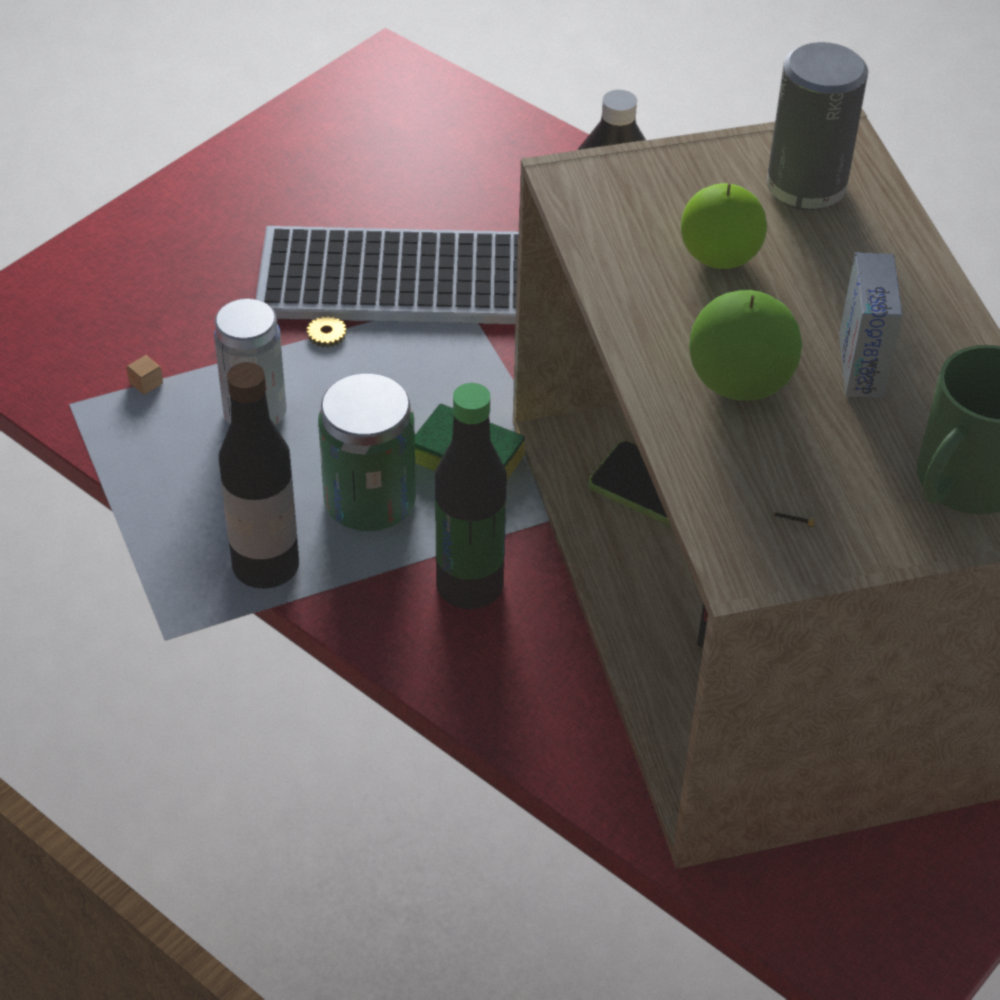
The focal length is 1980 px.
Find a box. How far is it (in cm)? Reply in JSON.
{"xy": [870, 325], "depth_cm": 141.6}
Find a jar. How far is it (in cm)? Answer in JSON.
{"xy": [254, 343], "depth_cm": 178.4}
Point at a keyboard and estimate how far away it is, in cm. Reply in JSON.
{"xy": [389, 274], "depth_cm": 200.0}
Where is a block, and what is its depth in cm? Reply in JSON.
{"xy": [144, 374], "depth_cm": 188.6}
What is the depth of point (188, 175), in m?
2.129
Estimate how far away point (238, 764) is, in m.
2.573
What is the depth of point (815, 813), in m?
1.547
